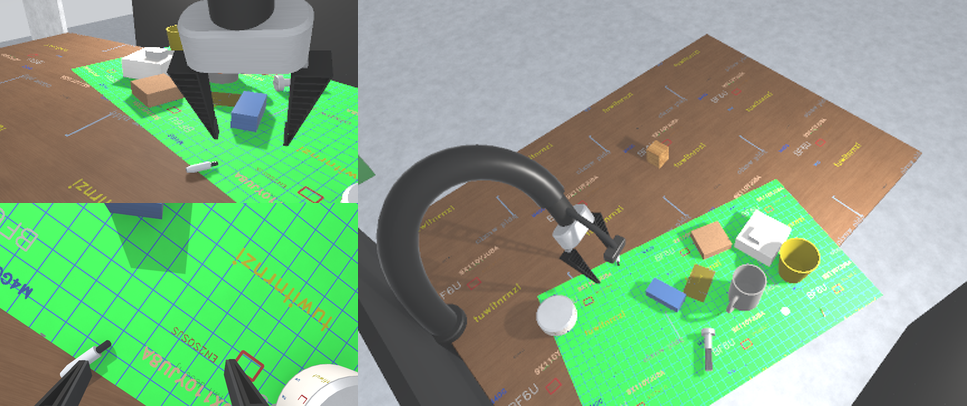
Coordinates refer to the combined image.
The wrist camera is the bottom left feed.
From the viewpoint of this photo, the plug at (88, 355) is 149 mm away.
Relative to my fingers, the plug at (88, 355) is on my left.
